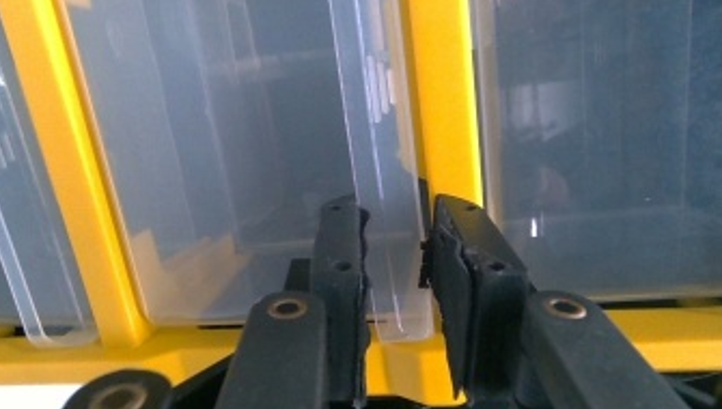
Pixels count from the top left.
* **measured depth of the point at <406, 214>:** 93 mm.
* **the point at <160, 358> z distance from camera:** 108 mm.
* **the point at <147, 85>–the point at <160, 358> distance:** 63 mm.
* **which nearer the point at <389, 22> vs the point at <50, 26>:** The point at <389, 22>.
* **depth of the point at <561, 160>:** 102 mm.
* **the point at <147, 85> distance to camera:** 102 mm.
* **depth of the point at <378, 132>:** 90 mm.
